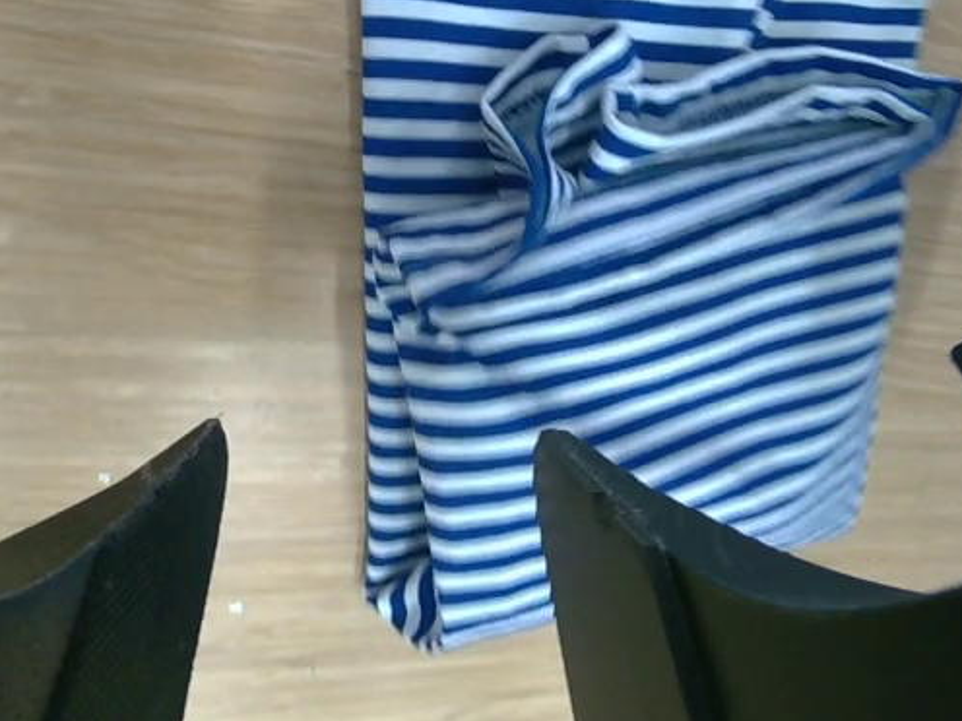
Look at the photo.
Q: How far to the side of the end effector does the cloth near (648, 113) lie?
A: 68 millimeters to the right
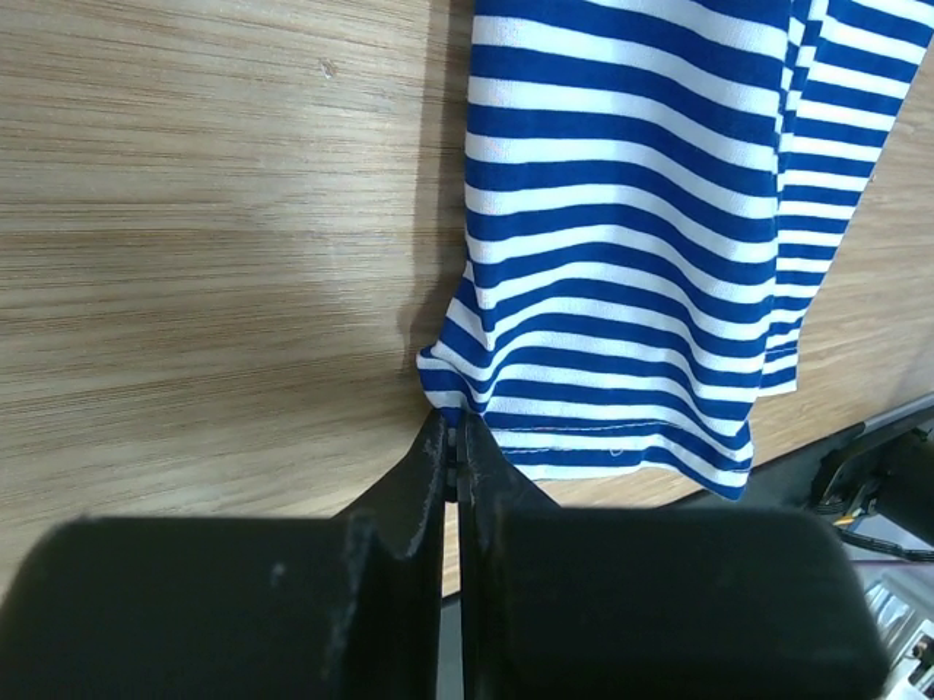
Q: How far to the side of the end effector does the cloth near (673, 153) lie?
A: 47 millimeters to the right
